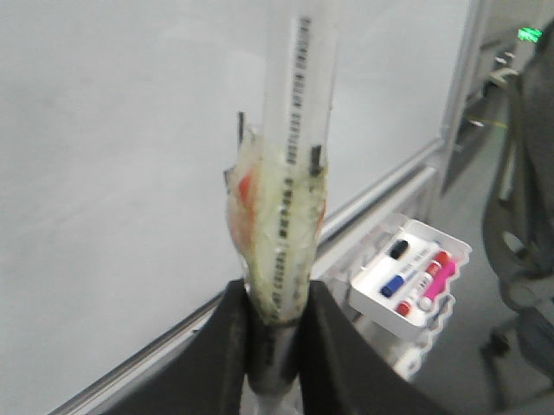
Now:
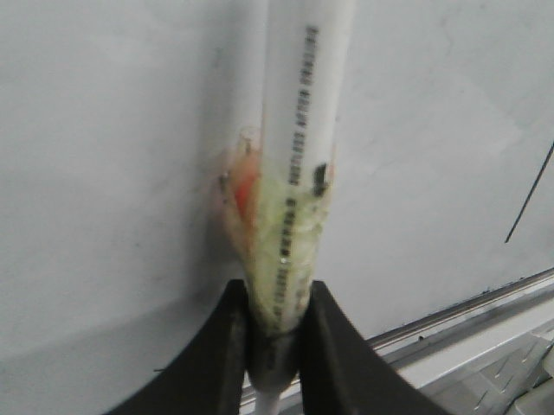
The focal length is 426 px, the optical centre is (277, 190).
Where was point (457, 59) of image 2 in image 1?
[90, 125]
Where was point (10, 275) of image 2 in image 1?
out of view
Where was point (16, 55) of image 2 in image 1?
out of view
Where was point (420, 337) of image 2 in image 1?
[189, 331]
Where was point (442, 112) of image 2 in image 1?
[102, 165]
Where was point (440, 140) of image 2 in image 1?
[113, 185]
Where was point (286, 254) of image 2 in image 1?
moved
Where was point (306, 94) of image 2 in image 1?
moved
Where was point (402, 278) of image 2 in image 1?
[143, 295]
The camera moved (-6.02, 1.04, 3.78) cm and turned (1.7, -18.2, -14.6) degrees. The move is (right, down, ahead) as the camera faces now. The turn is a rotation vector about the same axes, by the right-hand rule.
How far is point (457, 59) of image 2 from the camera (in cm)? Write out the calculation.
Same point in image 1: (90, 125)
Lens distortion: small
Without the rotation = (90, 125) rotated by (-1.7, 18.2, 14.6) degrees = (254, 117)
Parallax in x = 254 − 457 = -203 px
Pixels from centre = 254 − 277 = -23 px
Depth = (focal length × move right − pixels from centre × move ahead) / parallax = (426 × (-6.02) − (-23) × 3.78) / (-203) = (-2564.52 − (-86.94)) / (-203) = -2477.58 / (-203) = 12.2 cm
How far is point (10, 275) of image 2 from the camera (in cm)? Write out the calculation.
Same point in image 1: out of view, so can't triangulate
Estimated depth ≈ 8.9 cm
